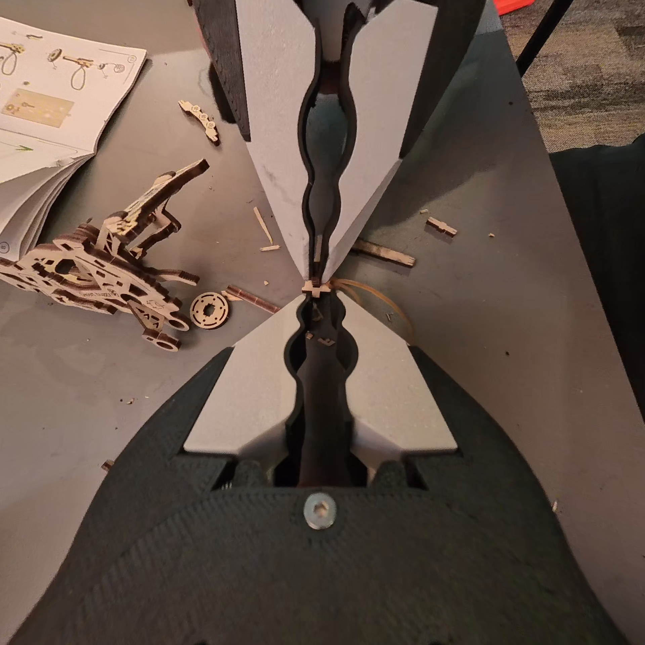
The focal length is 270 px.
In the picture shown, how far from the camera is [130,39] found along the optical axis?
0.197m

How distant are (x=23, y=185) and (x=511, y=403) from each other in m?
0.288

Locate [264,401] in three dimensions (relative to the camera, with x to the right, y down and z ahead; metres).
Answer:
(-0.016, 0.022, 0.075)

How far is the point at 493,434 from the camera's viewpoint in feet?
0.218

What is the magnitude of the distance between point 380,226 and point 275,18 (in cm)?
10.3

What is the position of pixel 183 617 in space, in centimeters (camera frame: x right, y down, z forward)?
(-2.0, 4.2, 3.8)

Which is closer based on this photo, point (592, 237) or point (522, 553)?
point (522, 553)

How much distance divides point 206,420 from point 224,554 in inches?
1.25

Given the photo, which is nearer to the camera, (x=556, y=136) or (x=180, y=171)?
(x=180, y=171)

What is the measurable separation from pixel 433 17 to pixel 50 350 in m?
0.221

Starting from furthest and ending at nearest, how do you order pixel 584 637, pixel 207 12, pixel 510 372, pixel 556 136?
pixel 556 136 → pixel 510 372 → pixel 207 12 → pixel 584 637

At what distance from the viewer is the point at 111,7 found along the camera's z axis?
8.02 inches

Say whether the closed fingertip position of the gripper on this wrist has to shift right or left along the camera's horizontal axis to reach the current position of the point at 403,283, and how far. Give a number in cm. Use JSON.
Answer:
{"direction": "right", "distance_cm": 4.8}

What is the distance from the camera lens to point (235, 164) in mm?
175

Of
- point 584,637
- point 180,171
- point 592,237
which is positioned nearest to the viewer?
point 584,637

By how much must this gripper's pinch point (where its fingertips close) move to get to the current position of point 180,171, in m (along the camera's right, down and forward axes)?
(-0.062, -0.050, -0.034)

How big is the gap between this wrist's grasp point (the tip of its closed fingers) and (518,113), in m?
0.191

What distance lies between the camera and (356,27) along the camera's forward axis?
86 millimetres

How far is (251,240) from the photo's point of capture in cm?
16.3

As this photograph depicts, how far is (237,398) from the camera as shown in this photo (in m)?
0.075

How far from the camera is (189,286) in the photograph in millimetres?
156

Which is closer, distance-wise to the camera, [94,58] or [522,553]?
[522,553]

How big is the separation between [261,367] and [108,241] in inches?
3.22

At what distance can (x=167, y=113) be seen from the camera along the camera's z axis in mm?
183

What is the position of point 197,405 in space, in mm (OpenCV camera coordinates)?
(-34, 23, 74)

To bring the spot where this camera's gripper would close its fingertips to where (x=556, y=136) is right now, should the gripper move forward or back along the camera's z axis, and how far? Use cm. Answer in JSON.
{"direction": "forward", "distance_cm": 88.3}
